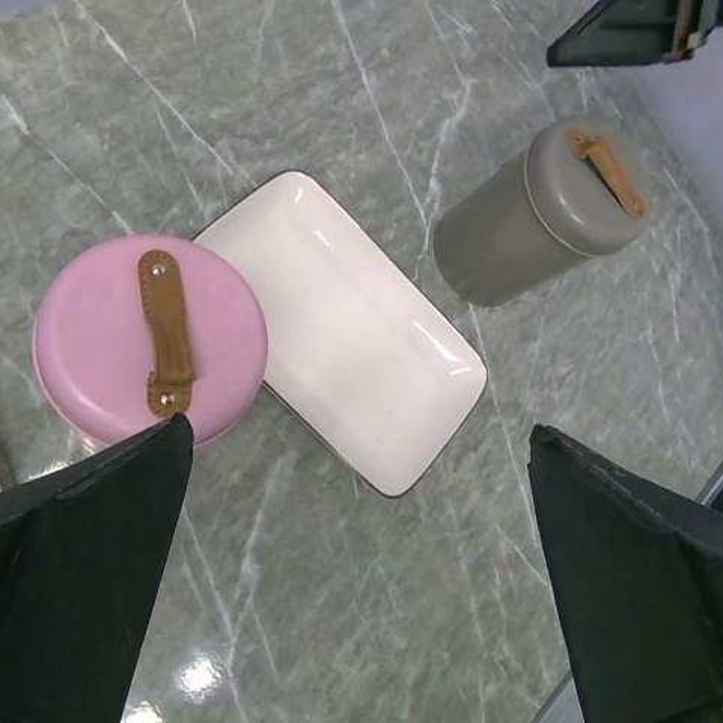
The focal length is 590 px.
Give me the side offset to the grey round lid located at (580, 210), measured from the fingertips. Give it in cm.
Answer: right: 14.5
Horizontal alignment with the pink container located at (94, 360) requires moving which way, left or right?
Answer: left
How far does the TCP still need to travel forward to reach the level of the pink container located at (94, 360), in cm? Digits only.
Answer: 8.5
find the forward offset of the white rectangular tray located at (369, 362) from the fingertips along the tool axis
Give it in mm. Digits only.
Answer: 233
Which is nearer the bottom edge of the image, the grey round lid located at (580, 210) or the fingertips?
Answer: the fingertips
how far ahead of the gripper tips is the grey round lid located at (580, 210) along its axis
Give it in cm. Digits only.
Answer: 27.6
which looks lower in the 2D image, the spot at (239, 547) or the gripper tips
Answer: the spot at (239, 547)
